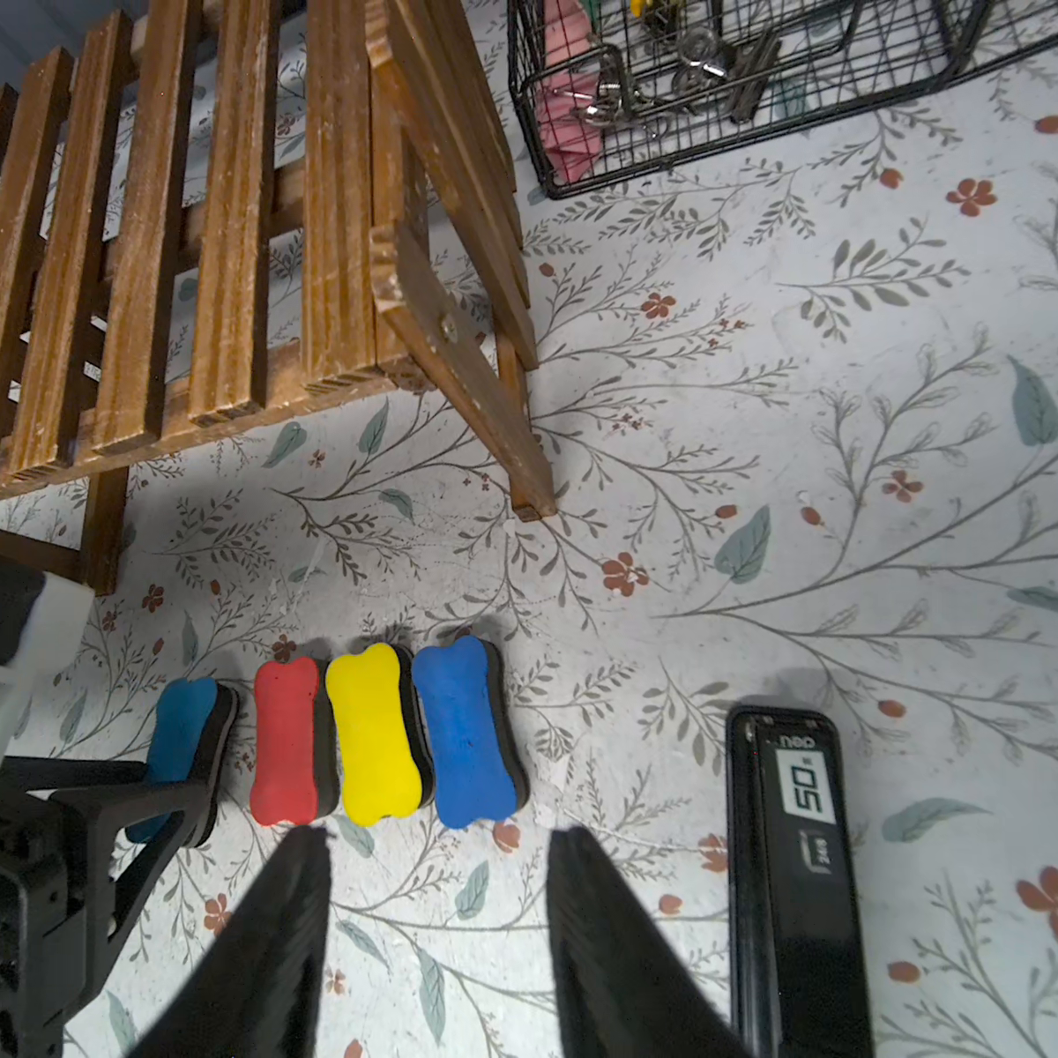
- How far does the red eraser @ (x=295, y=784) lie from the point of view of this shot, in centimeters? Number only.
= 27.8
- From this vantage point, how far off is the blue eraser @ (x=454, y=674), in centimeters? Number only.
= 26.2
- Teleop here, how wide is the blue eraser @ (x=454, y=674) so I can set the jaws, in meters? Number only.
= 0.035
